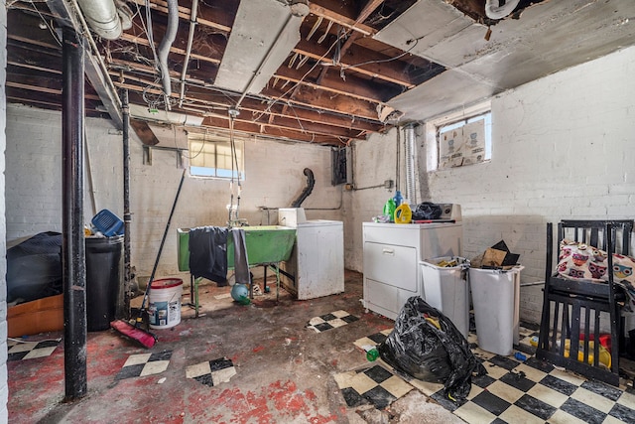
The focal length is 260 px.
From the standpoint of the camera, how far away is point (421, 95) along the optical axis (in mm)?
2801

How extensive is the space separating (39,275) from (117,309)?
77 cm

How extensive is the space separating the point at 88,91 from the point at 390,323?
408cm

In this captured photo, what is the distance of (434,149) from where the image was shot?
3533mm

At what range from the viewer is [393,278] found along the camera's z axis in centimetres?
258

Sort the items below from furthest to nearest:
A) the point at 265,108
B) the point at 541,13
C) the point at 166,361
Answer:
1. the point at 265,108
2. the point at 166,361
3. the point at 541,13

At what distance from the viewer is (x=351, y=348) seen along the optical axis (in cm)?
215

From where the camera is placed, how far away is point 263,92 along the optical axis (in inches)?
112

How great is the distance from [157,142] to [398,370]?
13.3ft

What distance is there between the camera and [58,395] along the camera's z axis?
1.62 m

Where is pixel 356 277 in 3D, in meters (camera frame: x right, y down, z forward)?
(0.68, 1.13, 4.46)

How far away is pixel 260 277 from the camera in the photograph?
4406mm

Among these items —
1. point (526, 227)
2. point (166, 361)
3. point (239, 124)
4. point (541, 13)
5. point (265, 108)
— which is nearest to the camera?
point (541, 13)

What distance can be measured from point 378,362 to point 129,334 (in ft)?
7.10

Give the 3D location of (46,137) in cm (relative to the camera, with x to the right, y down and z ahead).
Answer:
(-336, -92, 319)

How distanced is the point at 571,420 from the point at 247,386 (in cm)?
185

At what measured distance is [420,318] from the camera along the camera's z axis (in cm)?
182

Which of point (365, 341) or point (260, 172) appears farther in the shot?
point (260, 172)

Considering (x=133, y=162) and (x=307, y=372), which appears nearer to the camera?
(x=307, y=372)

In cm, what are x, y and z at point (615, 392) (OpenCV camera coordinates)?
(182, 110, 157)

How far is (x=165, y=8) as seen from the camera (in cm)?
171

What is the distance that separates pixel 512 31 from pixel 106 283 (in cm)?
401

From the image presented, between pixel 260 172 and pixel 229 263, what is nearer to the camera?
pixel 229 263
